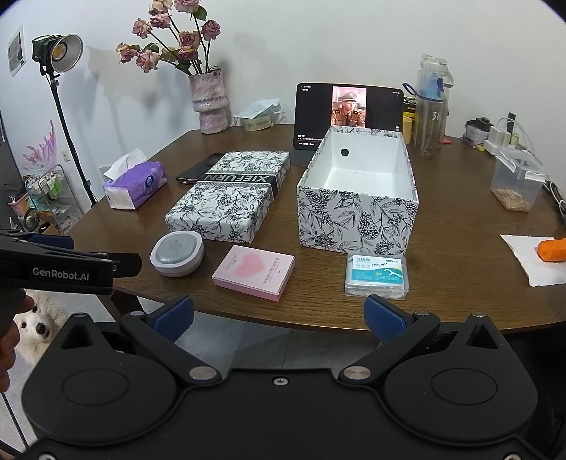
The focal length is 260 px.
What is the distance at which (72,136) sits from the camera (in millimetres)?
1204

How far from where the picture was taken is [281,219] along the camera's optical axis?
458 mm

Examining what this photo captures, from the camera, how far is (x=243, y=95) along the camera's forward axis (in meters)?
0.90

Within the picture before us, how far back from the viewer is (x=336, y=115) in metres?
0.64

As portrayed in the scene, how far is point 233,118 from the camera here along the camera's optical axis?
37.80 inches

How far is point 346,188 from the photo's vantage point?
516 mm

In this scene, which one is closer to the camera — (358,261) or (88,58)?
(358,261)

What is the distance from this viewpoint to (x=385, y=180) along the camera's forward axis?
20.72 inches

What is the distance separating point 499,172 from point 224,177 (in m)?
0.61

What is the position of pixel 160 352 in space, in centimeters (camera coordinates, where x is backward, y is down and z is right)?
(-6.2, 3.2, -3.2)

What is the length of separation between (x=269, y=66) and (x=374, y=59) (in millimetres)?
365

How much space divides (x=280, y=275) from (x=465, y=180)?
527mm

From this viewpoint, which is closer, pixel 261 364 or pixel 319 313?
pixel 319 313

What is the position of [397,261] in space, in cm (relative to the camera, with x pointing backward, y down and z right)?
(-32.2, 3.6, 15.5)

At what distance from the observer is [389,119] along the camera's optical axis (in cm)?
59.4

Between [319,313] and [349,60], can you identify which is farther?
[349,60]

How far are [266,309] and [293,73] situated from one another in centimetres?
81.5

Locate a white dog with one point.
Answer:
[35,327]
